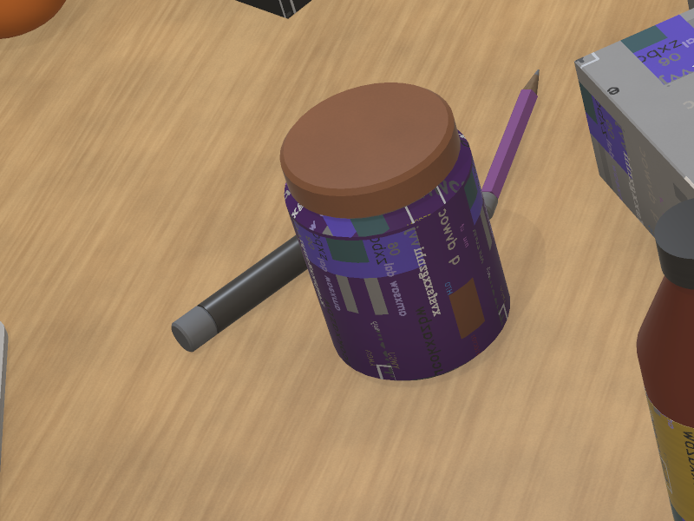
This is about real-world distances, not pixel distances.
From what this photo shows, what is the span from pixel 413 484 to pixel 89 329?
19.4 centimetres

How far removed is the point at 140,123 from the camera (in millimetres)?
1092

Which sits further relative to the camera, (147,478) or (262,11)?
(262,11)

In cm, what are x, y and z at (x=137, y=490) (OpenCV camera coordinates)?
(-8.5, 9.3, 89.2)

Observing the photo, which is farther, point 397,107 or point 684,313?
point 397,107

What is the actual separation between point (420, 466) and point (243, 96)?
11.35 inches

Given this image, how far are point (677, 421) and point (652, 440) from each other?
0.13 m

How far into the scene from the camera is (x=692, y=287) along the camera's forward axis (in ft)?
2.26

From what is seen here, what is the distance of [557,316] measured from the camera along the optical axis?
909mm

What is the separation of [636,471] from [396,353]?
11.2cm

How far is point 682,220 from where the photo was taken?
696 millimetres

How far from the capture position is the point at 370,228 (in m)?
0.84

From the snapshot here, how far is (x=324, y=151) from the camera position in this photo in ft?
2.82

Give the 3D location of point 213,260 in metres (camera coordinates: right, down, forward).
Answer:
(-0.060, 0.000, 0.994)

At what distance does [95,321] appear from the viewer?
982mm

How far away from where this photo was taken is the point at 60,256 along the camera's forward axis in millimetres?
1025

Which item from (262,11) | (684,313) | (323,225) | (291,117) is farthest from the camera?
(262,11)

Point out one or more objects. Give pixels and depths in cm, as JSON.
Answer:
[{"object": "jar", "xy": [395, 231], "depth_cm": 84.3}]
